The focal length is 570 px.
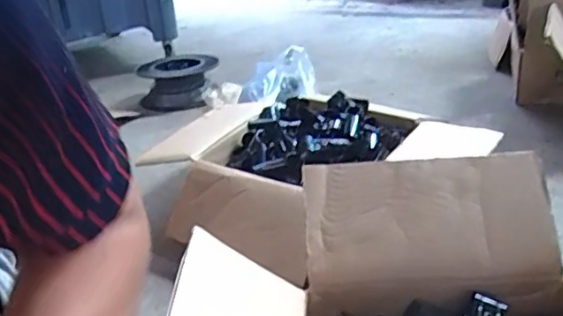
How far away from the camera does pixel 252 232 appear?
0.795 m

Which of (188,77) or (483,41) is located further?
(483,41)

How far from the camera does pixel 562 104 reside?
56.84 inches

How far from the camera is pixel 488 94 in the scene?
1492 mm

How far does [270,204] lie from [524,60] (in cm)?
95.9

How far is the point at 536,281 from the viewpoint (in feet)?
1.958

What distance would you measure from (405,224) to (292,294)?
146 mm

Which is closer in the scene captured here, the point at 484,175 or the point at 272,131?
the point at 484,175

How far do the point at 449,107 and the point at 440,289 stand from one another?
97.7 cm

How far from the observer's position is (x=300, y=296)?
1.958 feet

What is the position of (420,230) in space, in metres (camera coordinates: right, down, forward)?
(0.151, 0.080, 0.621)

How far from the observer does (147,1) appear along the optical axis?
2086mm

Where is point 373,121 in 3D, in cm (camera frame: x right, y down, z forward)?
(16.8, -6.7, 103.3)

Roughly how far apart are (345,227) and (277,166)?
0.295 metres

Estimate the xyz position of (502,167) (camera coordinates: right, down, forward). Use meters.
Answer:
(0.243, 0.010, 0.627)

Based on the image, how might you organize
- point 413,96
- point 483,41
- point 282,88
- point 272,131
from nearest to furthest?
point 272,131 → point 282,88 → point 413,96 → point 483,41

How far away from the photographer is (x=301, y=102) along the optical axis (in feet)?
3.710

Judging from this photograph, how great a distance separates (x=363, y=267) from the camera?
61.7 cm

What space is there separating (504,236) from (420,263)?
0.310ft

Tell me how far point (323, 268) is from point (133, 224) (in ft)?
1.035

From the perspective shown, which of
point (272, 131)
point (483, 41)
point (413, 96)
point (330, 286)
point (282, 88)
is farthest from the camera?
point (483, 41)

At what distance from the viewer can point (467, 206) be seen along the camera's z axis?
62.5cm

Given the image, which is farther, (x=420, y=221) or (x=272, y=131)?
(x=272, y=131)
